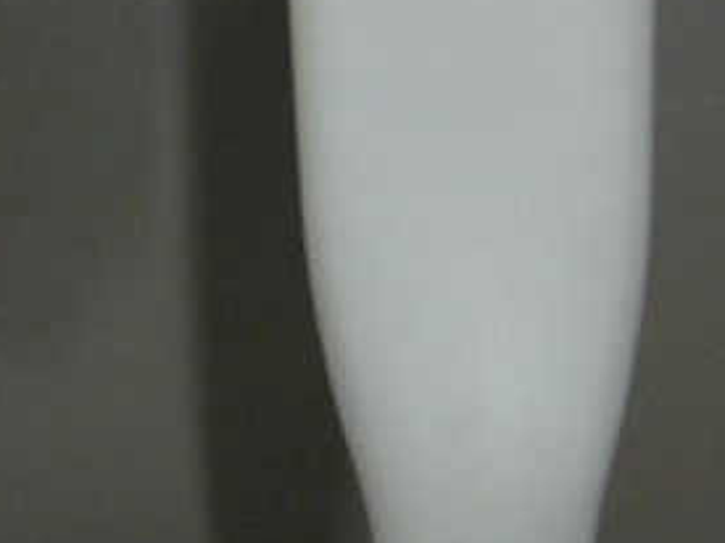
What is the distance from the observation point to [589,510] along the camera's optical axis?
4.84 inches

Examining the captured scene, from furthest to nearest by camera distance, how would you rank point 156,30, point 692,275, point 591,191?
point 692,275 → point 156,30 → point 591,191

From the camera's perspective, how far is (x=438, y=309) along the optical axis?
11.5 cm

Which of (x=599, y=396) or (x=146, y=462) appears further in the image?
(x=146, y=462)

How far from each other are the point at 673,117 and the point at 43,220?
13.5cm

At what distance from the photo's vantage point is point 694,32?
25.1cm

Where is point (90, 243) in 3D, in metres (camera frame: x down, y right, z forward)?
(-0.006, -0.058, 0.259)

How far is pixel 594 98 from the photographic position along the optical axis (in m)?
0.111

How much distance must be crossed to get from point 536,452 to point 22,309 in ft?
0.561

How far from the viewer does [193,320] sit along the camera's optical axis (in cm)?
26.6

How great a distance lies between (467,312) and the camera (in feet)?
0.376

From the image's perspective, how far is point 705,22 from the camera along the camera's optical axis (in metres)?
0.250

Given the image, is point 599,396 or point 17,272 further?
point 17,272

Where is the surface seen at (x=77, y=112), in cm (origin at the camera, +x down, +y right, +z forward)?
(-3.3, -5.9, 25.0)

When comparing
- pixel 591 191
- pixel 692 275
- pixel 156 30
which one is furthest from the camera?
pixel 692 275

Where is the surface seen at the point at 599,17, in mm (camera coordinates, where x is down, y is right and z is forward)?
(-23, 22, 110)

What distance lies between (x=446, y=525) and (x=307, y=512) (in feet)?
0.545

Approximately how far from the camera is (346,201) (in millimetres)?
116

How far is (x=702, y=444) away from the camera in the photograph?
0.282 m

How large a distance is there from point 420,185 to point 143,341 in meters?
0.165

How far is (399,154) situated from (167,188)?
0.493 feet

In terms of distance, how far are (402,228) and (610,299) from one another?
0.070 ft

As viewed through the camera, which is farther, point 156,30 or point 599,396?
point 156,30
